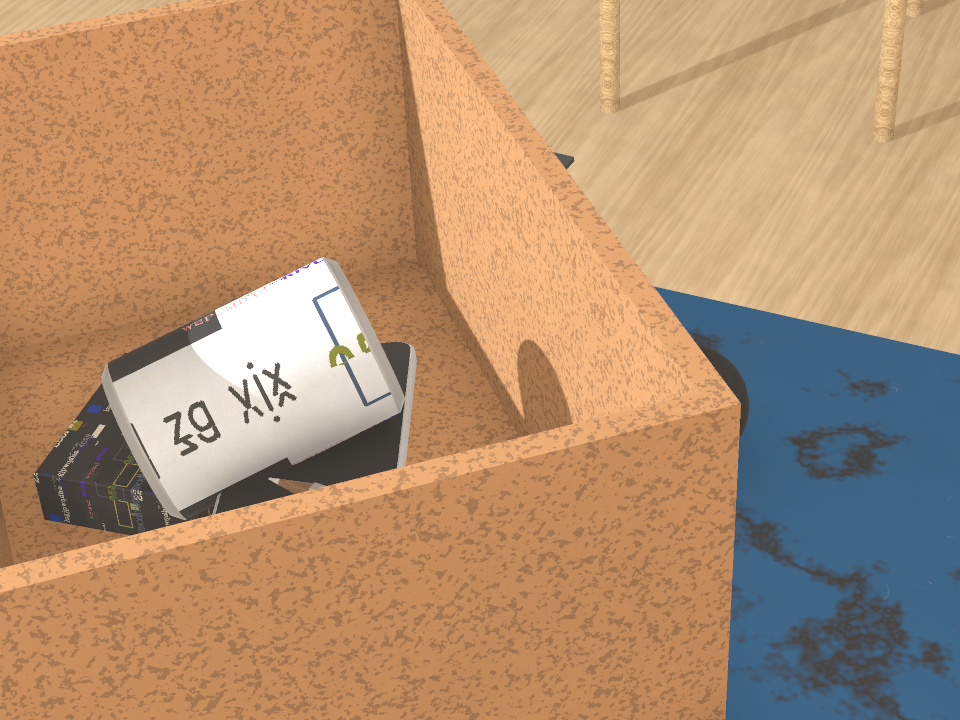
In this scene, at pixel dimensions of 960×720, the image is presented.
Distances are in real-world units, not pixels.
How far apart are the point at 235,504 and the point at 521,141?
19.1 centimetres

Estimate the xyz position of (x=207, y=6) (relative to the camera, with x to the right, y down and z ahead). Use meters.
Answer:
(-0.129, -0.168, 0.893)

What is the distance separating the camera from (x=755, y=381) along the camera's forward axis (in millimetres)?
924

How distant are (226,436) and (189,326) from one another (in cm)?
5.3

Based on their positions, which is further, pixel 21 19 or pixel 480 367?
pixel 21 19

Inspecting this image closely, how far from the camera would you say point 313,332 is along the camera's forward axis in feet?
2.517

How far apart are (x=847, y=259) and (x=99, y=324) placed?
1.504 m

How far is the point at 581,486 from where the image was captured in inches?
24.87

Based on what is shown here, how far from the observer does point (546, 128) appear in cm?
261.4

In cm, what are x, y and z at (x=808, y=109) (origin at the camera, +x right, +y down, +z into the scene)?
(45.8, -34.9, 262.4)

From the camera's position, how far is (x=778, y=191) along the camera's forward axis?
2.456m

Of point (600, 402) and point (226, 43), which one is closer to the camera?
point (600, 402)

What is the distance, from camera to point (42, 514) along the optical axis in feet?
2.819

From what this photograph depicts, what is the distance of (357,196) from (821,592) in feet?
1.081

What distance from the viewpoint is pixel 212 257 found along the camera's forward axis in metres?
0.972

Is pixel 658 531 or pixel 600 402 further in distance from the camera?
pixel 600 402

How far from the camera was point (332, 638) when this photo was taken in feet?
2.079

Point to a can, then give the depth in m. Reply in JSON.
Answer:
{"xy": [252, 388], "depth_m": 0.763}
